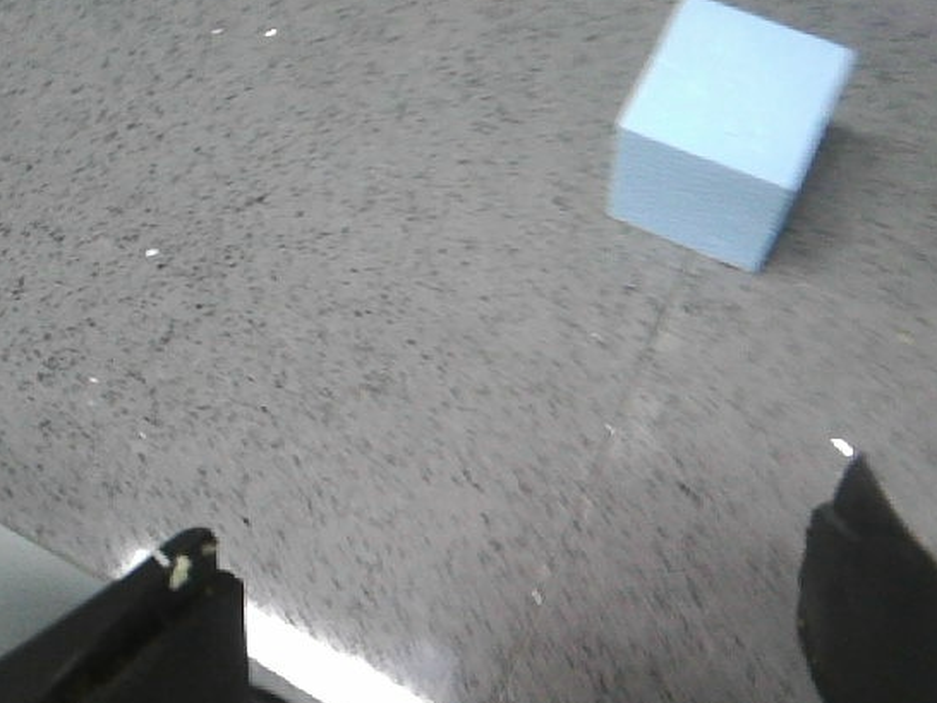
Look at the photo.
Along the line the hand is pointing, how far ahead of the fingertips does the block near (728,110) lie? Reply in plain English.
19.4 cm along the approach axis.
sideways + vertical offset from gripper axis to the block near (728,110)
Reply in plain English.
Move 7.1 cm right and 4.7 cm up.
